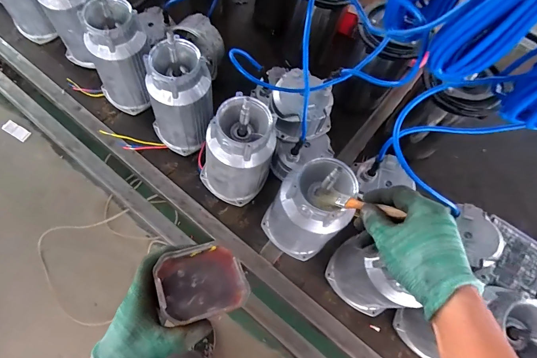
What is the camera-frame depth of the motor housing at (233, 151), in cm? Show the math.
Edge pixels: (253, 97), (226, 203)
True size across the line of sight ≈ 19.8 cm
Size in pixels = √((253 − 226)² + (203 − 97)²) = 109 px
Focal length ≈ 310 px
Depth = focal length × true size / size in pixels = 310 × 19.8 / 109 = 56.3 cm
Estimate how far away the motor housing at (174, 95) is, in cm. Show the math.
Edge pixels: (175, 34), (181, 155)
True size across the line of sight ≈ 24.0 cm
Size in pixels = √((181 − 175)² + (155 − 34)²) = 121 px
Depth = focal length × true size / size in pixels = 310 × 24.0 / 121 = 61.5 cm
